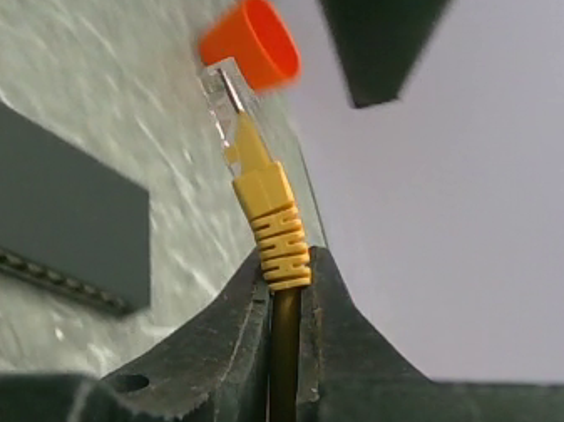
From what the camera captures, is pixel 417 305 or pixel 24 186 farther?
pixel 417 305

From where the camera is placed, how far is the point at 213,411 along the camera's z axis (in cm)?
6.0

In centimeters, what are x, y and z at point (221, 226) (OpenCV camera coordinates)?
(-5.7, 1.5, 63.9)

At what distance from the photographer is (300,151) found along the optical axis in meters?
0.904

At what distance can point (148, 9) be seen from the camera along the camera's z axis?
0.682 m

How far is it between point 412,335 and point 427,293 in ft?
0.172

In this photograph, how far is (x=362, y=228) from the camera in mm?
851

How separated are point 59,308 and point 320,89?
0.587 meters

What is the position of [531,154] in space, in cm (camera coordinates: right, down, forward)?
(28.8, -6.5, 74.6)

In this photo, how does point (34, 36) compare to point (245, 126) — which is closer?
point (245, 126)

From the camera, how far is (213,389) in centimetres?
7.1

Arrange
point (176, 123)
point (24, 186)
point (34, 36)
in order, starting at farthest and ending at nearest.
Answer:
point (176, 123) > point (34, 36) > point (24, 186)

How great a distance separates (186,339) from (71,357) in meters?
0.356

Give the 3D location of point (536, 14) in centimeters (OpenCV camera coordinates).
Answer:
(30.8, -23.8, 77.2)

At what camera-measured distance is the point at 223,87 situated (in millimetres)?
121

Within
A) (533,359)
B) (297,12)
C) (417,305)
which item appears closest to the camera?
(533,359)

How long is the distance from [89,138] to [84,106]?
30 mm

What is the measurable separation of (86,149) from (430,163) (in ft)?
1.490

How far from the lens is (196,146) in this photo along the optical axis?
66.0 centimetres

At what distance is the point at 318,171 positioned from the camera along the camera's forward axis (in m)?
0.906

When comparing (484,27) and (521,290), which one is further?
(484,27)

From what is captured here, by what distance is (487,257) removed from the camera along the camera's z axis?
75.1cm

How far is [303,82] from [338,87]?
0.202 feet
